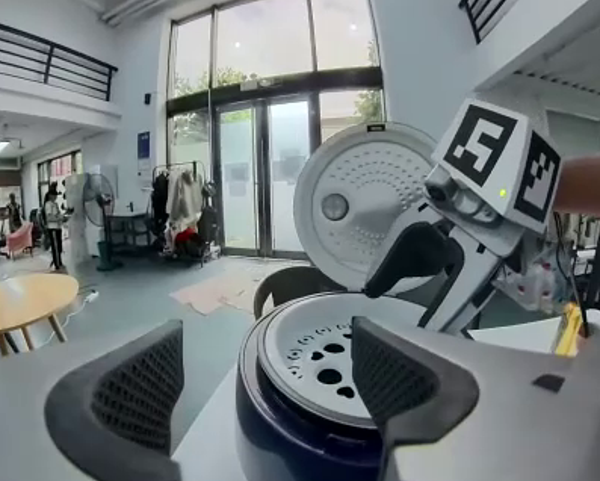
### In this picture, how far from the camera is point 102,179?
Its depth is about 3.49 meters.

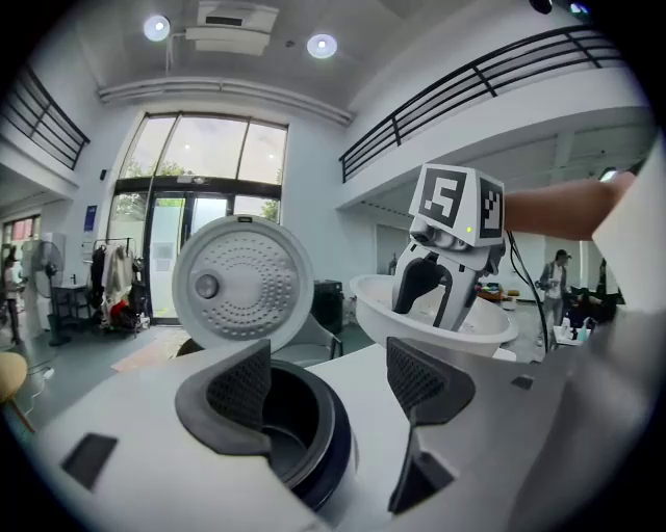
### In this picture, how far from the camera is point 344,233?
Its depth is about 3.98 meters.

